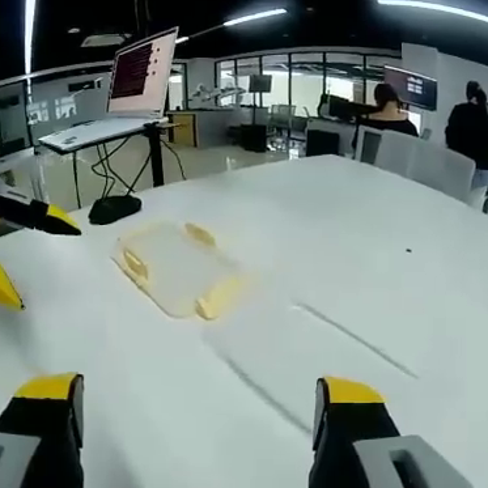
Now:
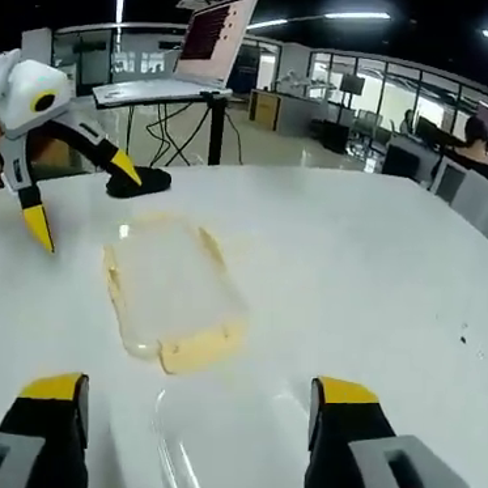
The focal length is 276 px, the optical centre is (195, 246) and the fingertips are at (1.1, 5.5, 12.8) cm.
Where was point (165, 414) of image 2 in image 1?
[218, 342]
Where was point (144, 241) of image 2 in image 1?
[146, 244]
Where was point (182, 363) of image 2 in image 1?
[215, 308]
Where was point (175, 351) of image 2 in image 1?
[207, 302]
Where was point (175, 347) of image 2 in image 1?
[206, 299]
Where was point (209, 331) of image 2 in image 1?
[223, 285]
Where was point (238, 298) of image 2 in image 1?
[233, 262]
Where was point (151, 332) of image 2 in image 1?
[182, 298]
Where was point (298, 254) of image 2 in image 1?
[264, 227]
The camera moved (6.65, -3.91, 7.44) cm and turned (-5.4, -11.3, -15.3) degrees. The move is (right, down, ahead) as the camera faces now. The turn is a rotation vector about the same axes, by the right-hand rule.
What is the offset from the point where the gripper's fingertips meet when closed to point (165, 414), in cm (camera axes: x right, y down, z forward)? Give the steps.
Same point in image 1: (218, 342)
Lens distortion: too large to triangulate
Estimated depth ≈ 15.8 cm
Right of the camera ≈ -2.0 cm
Down from the camera ≈ 11.1 cm
Offset = (right, down, depth) - fingertips = (-2.0, 11.1, 15.8) - (1.1, 5.5, 12.8) = (-3.1, 5.6, 3.0) cm
Between the fingers? no
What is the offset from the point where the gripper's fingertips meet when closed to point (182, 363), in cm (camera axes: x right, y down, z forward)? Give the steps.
Same point in image 1: (215, 308)
Lens distortion: small
Corrected for the turn = (215, 308) rotated by (5.4, 11.3, 15.3) degrees = (256, 293)
Disparity in x = 256 - 182 = 74 px
Pixels from centre = 256 - 195 = 61 px
Depth = (focal length * move right - pixels from centre * move ahead) / disparity = (276 * 6.65 - 61 * 7.44) / 74 = (1835.4 - 453.84) / 74 = 1381.56 / 74 = 18.7 cm
Right of the camera ≈ -0.9 cm
Down from the camera ≈ 8.5 cm
Offset = (right, down, depth) - fingertips = (-0.9, 8.5, 18.7) - (1.1, 5.5, 12.8) = (-2.0, 3.0, 5.9) cm
Between the fingers? no
